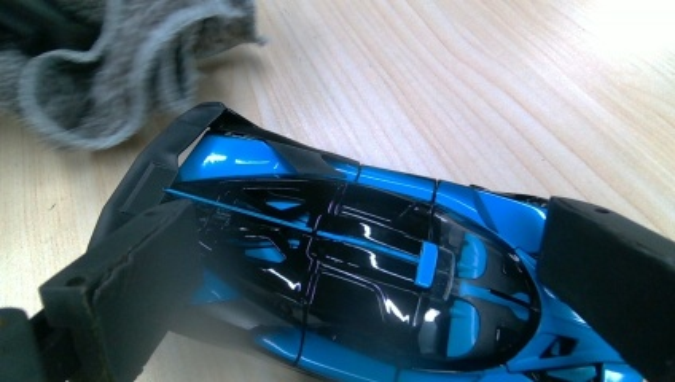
- How far does the camera sit from the spot at pixel column 250, row 96? Give it in mm.
- Approximately 161 millimetres.
- distance from camera to the spot at pixel column 333, row 66? Give it in mm.
- Approximately 169 millimetres.
- Estimate the distance between the camera and the spot at pixel column 61, row 191. Give it in mm.
- Approximately 140 millimetres.
